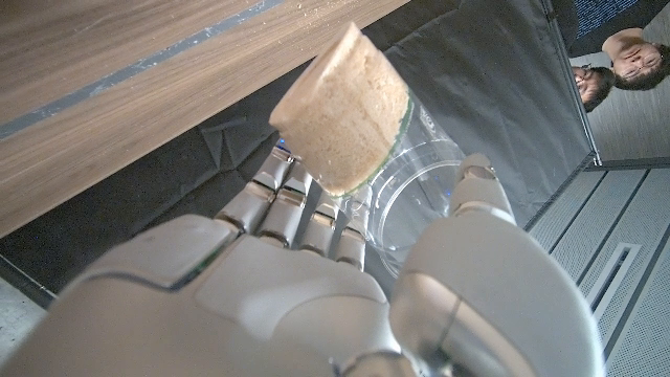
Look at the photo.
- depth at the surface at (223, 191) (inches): 20.2
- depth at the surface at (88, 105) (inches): 9.1
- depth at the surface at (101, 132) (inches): 11.3
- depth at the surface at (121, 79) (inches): 9.0
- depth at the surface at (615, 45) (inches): 44.9
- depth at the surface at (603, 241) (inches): 56.5
